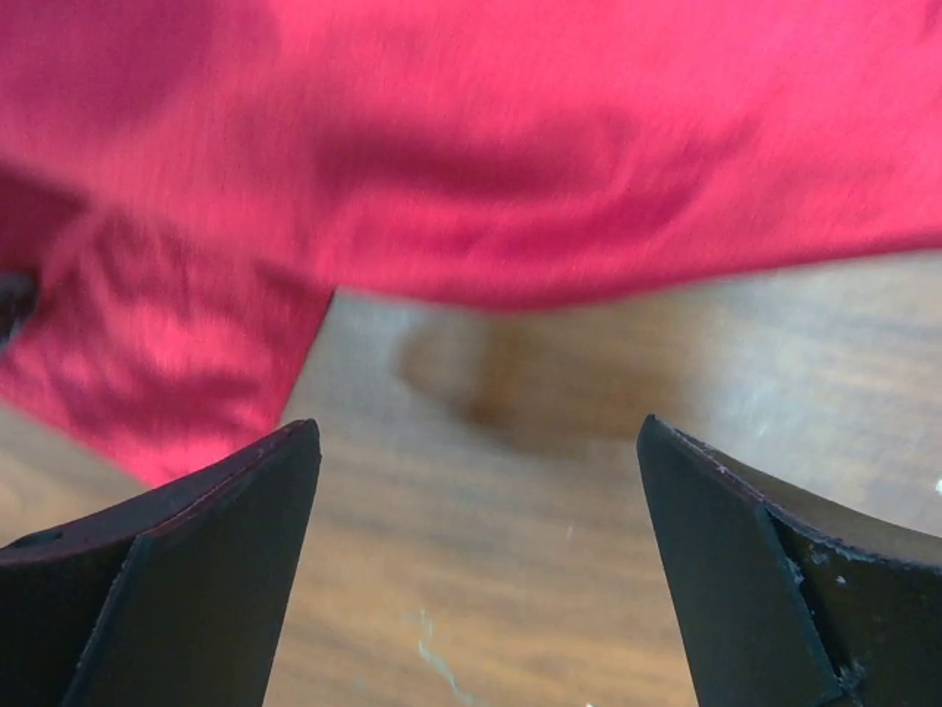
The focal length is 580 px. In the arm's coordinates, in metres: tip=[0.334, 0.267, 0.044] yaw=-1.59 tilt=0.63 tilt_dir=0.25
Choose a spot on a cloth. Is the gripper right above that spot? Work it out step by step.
Cloth: at (495, 209)
Where the gripper would land: (497, 395)
Error right in the image: about 0.001 m
Error up in the image: about 0.056 m
Image right, in the arm's axes = (cos(yaw), sin(yaw)) = (cos(-1.59), sin(-1.59)) = (-0.019, -1.000)
Image up, in the arm's axes = (-sin(yaw), cos(yaw)) = (1.000, -0.019)
Move = error right * image right + error up * image up = 0.001 * (-0.019, -1.000) + 0.056 * (1.000, -0.019) = (0.056, -0.002) m
New position = tip + move = (0.334, 0.267) + (0.056, -0.002) = (0.390, 0.265) m
Distance to move = sqrt(0.056^2 + (-0.002)^2) = 0.056 m
Lined up (within 0.02 m)? 0.056 >= 0.02, so no
